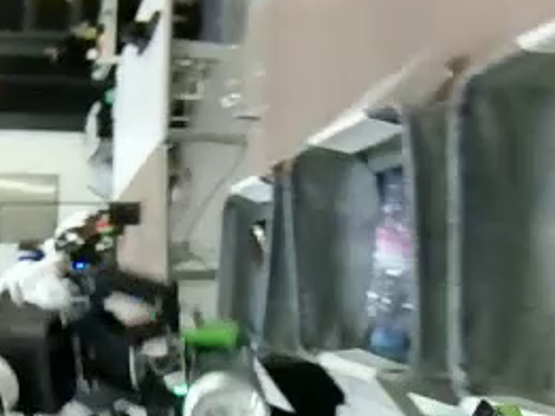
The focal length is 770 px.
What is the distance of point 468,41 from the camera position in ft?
2.214

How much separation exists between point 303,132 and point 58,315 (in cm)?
63.1

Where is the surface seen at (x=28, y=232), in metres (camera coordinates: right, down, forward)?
(-1.782, 0.164, 5.379)

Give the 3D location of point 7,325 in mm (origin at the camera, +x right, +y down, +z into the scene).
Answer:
(-177, 76, 484)

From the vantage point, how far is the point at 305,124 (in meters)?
1.076

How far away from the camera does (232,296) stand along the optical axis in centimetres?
114.3

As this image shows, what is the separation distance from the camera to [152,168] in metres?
2.284

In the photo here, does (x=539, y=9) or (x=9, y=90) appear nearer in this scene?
(x=539, y=9)

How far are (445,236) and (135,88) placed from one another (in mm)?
2111

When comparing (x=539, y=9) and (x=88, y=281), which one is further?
(x=539, y=9)

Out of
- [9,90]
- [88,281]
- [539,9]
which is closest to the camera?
[88,281]

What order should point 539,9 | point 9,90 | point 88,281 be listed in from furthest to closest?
1. point 9,90
2. point 539,9
3. point 88,281

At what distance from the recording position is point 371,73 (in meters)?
0.874

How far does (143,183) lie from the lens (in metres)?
2.348

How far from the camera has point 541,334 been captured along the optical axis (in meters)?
0.512

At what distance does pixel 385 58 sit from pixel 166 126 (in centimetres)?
143.0

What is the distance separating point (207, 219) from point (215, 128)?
0.490 metres

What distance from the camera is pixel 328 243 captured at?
0.843 meters

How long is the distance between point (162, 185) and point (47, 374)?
1.745m

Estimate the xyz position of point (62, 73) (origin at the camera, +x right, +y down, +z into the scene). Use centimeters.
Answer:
(-157.3, -101.2, 553.6)

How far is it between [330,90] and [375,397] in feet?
1.501

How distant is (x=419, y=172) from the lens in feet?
1.871
